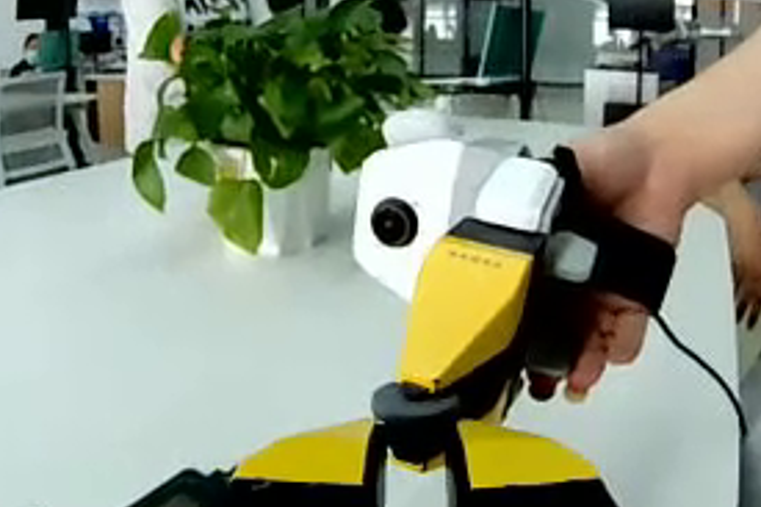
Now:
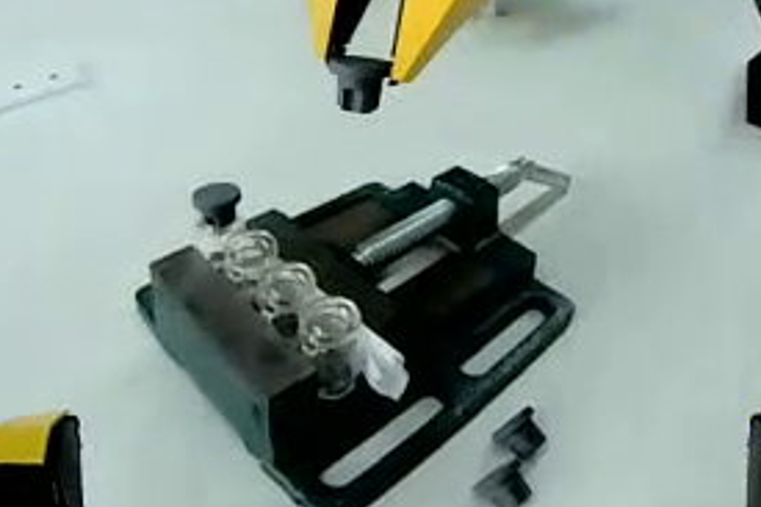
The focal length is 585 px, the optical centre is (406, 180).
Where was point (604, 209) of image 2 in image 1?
hidden
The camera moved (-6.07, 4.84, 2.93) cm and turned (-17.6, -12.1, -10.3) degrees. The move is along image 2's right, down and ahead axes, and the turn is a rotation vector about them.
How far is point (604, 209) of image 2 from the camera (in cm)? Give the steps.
Same point in image 1: hidden, so can't triangulate
Depth ≈ 33.9 cm
